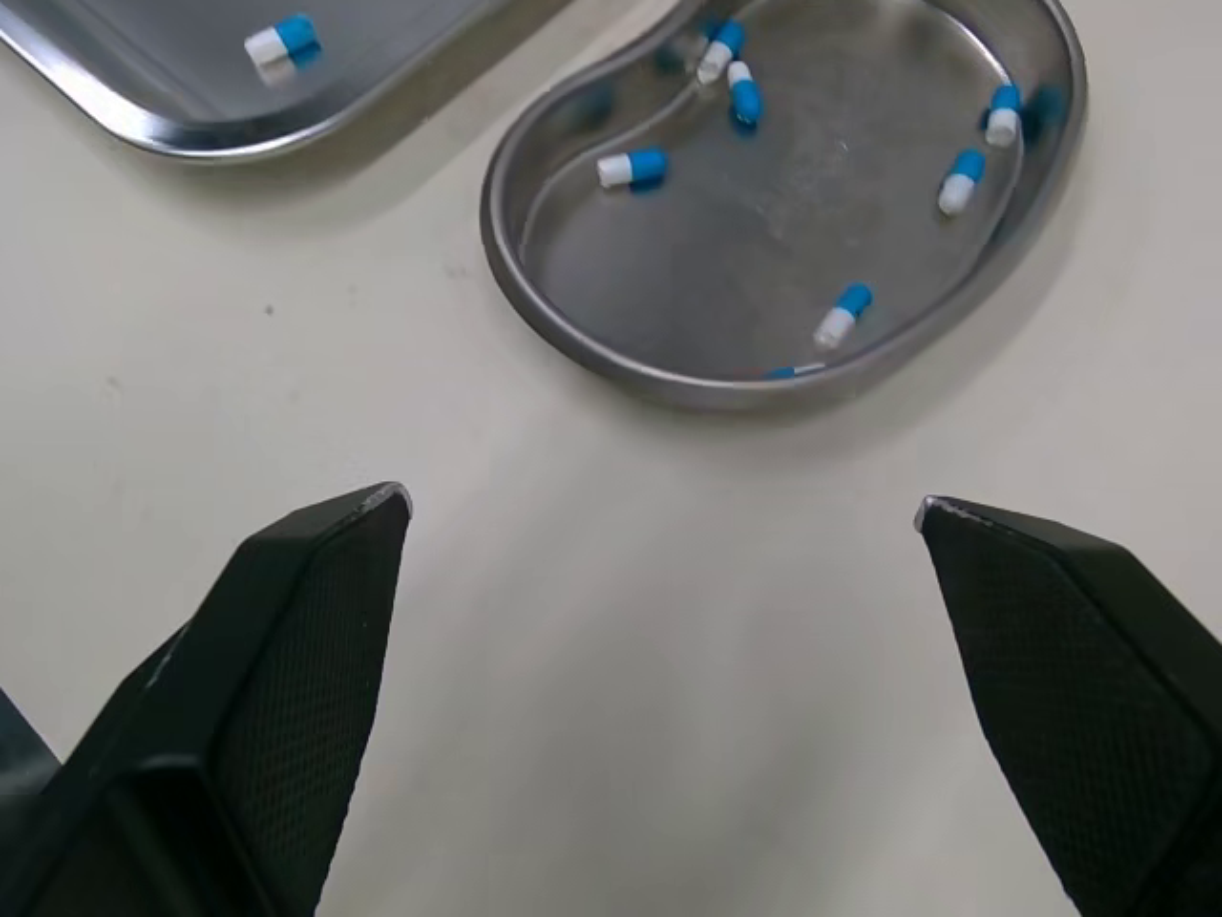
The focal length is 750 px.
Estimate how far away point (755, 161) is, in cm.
21.1
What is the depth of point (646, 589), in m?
0.168
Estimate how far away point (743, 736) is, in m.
0.153
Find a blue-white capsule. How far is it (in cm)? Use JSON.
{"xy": [965, 176], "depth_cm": 20.1}
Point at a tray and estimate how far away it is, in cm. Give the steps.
Location: (690, 287)
Opposite edges: (482, 204), (1053, 204)
Apparent span = 1053 - 482 = 571 px
Physical span ≈ 13.7 cm
Depth = focal length × physical span / apparent span = 750 × 13.7 / 571 = 18.0 cm
